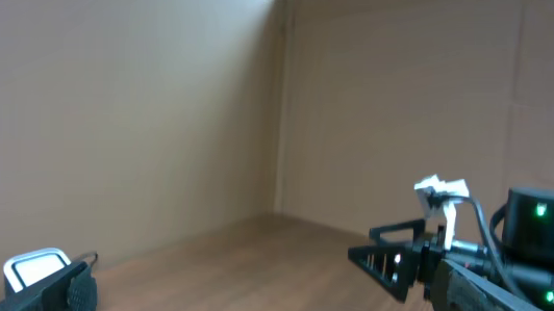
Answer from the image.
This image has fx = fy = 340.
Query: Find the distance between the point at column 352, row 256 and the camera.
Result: Roughly 41.0cm
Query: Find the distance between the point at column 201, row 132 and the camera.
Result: Roughly 88.1cm
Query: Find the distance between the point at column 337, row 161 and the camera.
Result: Roughly 103.1cm
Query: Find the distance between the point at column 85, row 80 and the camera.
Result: Roughly 62.7cm
